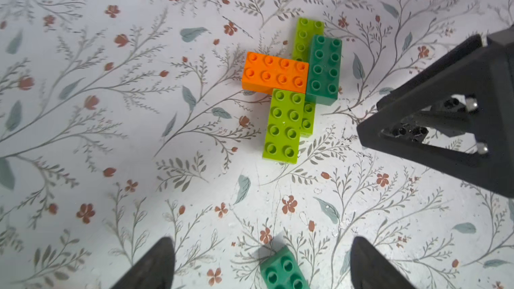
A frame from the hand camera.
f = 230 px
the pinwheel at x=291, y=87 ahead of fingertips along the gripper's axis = 155 millimeters
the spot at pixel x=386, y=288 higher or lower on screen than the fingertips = lower
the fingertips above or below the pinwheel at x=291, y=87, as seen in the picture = below
